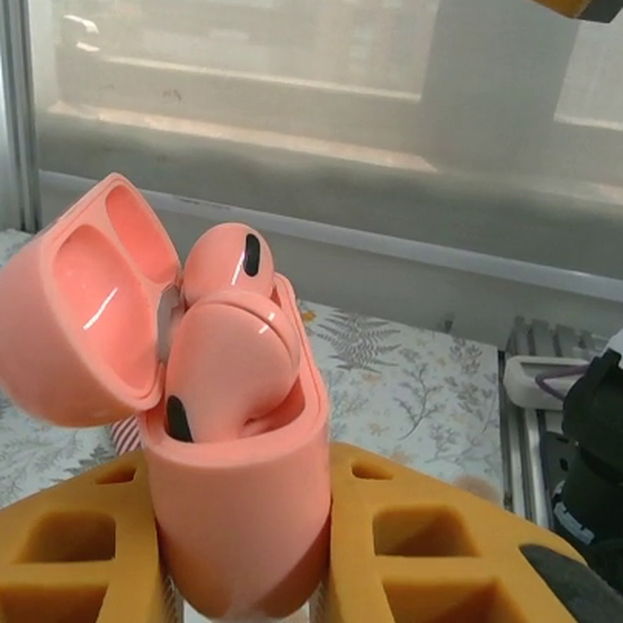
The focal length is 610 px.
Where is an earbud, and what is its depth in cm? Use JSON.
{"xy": [234, 360], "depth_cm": 6.4}
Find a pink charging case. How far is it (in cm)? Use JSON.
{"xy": [66, 323], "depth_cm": 5.6}
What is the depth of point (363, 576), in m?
0.06
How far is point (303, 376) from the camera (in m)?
0.07
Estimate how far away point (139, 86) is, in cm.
87.6
